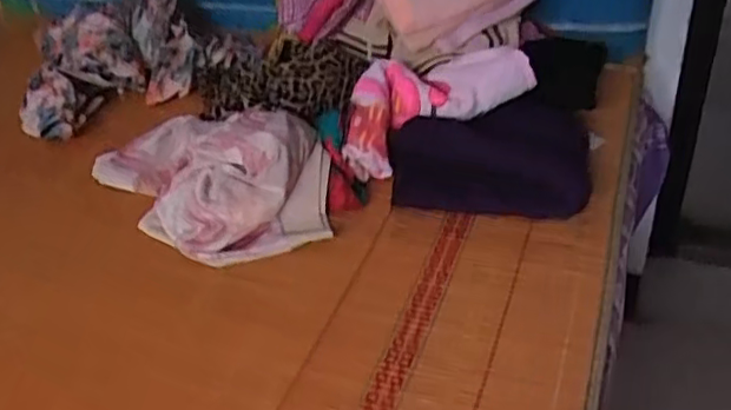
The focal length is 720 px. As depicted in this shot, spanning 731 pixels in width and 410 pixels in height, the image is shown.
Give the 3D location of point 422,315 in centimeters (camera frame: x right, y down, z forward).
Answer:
(5.5, 10.6, 69.2)

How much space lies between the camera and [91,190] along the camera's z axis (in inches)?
35.36

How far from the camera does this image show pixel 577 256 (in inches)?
29.49

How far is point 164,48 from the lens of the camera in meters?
1.076

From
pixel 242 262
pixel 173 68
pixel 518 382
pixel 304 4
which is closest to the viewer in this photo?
pixel 518 382

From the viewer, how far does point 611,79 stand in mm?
1027

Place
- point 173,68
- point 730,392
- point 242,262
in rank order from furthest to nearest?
point 730,392 > point 173,68 > point 242,262

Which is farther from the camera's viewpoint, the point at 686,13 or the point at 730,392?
the point at 730,392

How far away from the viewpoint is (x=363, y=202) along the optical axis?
86.1 cm

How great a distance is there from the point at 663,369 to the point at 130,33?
3.958 ft

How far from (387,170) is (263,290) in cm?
22.1

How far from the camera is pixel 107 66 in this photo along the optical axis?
3.485 ft

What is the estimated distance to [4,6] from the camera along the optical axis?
139.8 cm

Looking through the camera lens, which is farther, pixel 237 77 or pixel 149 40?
pixel 149 40

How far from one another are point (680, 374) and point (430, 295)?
3.303 ft

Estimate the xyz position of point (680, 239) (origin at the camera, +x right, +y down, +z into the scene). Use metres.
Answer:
(0.694, 0.077, 1.589)

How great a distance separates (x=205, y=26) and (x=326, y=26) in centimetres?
31.6

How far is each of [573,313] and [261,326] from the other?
29.6 centimetres

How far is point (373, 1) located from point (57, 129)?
467mm

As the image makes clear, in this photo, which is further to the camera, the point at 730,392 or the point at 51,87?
the point at 730,392

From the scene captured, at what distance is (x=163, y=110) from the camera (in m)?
1.039

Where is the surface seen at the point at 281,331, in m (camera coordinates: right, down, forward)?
(-0.078, 0.117, 0.665)

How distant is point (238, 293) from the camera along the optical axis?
0.714 m
